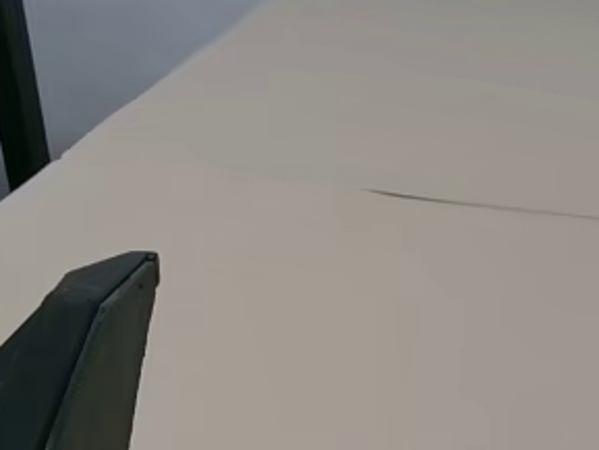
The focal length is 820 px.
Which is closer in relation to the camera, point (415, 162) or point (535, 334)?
point (535, 334)

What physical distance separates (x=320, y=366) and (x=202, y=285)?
3.23 inches

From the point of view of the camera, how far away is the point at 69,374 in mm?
87

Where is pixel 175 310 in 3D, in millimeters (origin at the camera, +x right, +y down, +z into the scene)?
(-52, 36, 344)

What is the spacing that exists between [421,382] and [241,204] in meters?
0.177

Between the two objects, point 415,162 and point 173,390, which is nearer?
point 173,390

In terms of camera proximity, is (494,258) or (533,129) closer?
(494,258)

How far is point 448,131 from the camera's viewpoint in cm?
50.2

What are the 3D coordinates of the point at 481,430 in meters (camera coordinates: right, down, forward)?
(0.059, 0.067, 0.261)

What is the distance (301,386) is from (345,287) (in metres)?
0.070

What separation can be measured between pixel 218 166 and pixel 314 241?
116 mm

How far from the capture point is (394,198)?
424 millimetres

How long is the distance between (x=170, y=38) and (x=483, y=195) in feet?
3.020

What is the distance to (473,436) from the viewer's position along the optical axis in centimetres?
25.8

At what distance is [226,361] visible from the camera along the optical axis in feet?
1.009

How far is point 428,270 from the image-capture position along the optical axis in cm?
35.6

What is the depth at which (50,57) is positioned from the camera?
136.6 cm

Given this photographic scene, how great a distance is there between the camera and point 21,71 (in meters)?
1.229

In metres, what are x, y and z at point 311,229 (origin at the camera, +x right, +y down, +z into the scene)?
(0.006, 0.002, 0.401)

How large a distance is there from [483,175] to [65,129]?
1119 millimetres

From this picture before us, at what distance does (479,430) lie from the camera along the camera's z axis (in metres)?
0.261
